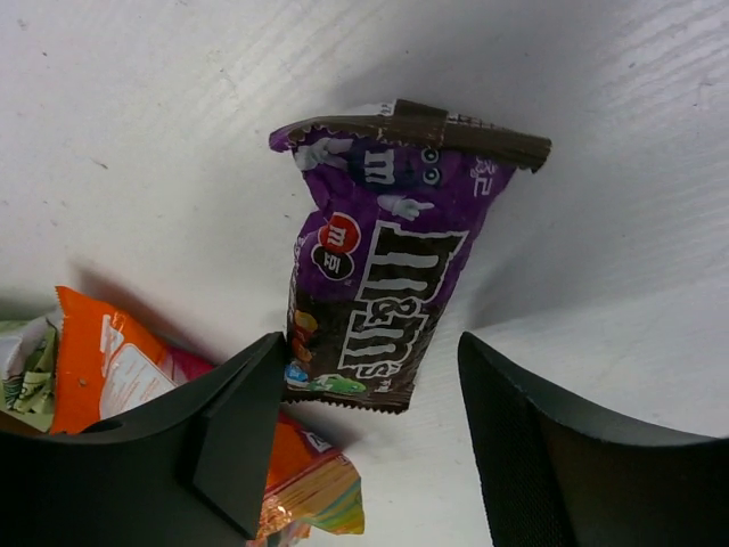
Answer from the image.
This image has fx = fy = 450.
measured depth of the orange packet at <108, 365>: 18.6 centimetres
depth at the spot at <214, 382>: 9.9 centimetres
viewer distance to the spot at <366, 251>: 10.4 centimetres
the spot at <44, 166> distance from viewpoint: 15.2 centimetres
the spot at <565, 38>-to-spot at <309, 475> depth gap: 9.2 centimetres
